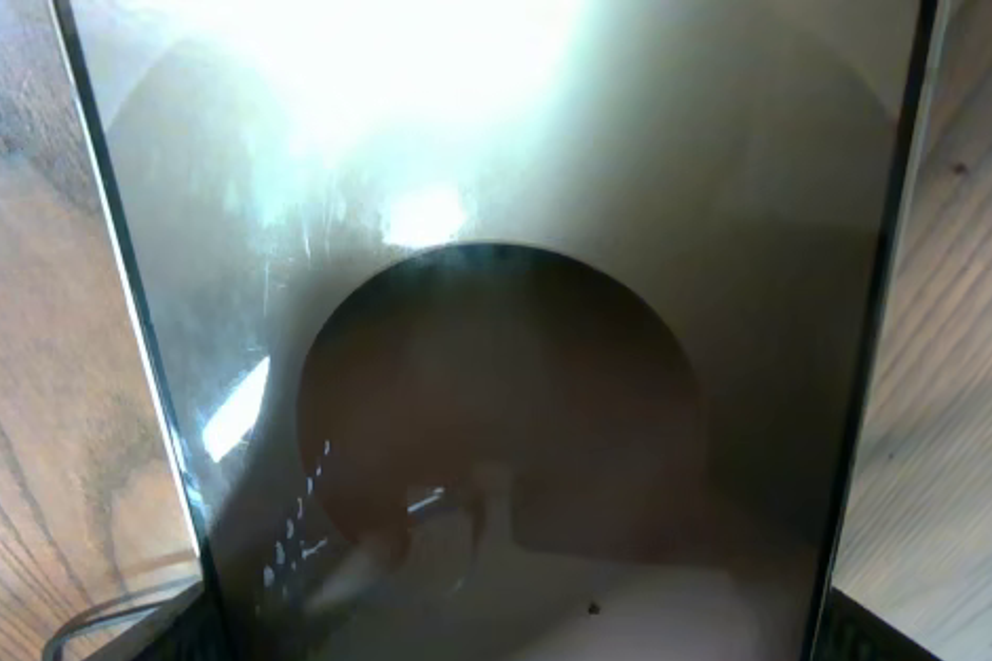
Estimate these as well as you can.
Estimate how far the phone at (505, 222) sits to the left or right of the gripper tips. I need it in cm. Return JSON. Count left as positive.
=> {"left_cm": 0.2}
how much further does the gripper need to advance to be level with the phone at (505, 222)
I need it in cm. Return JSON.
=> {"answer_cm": 0.6}
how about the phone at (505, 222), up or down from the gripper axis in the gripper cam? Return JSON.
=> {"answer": "up"}
